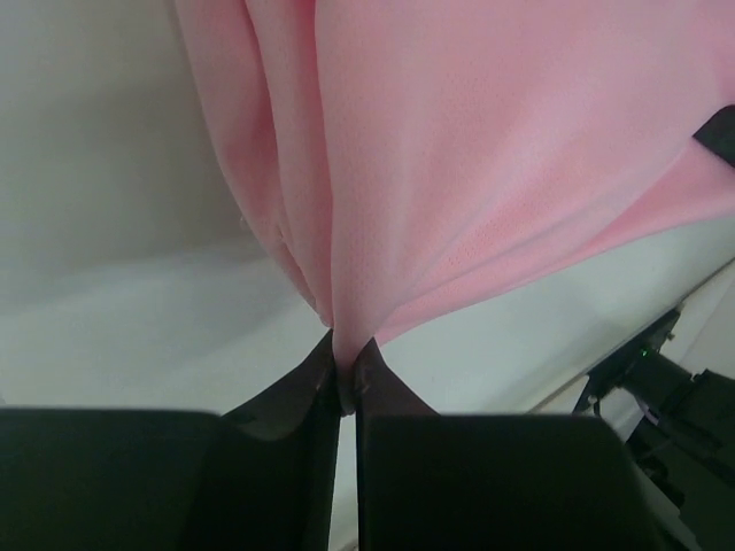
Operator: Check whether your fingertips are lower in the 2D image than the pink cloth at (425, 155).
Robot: yes
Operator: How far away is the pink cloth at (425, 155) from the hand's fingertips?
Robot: 6.1 centimeters
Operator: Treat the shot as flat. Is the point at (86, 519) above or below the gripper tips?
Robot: below
